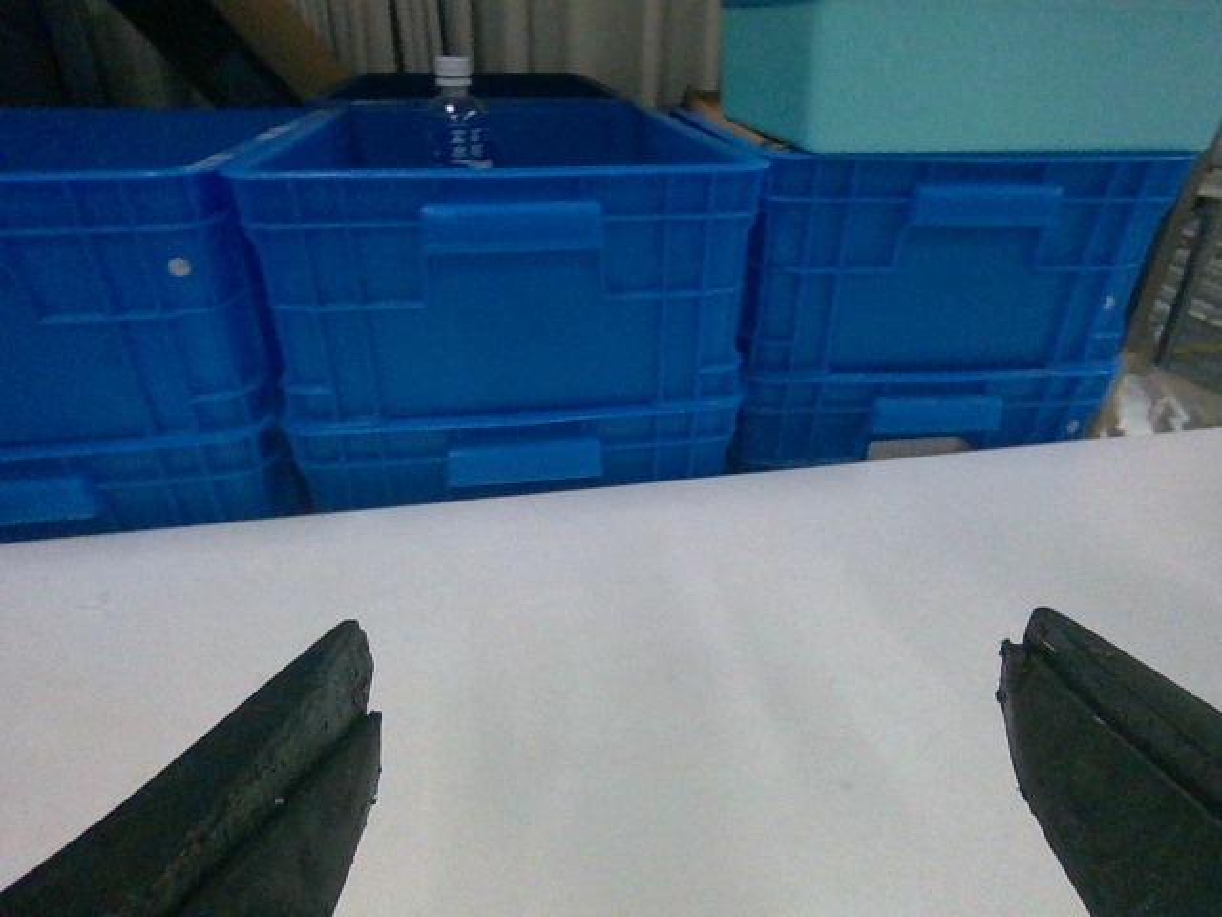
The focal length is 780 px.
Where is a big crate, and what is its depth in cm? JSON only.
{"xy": [566, 276], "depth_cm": 47.5}
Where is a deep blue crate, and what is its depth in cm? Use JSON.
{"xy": [430, 459], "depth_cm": 52.1}
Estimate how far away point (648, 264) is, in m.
0.48
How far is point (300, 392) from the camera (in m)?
0.48
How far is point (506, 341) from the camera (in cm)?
49.2
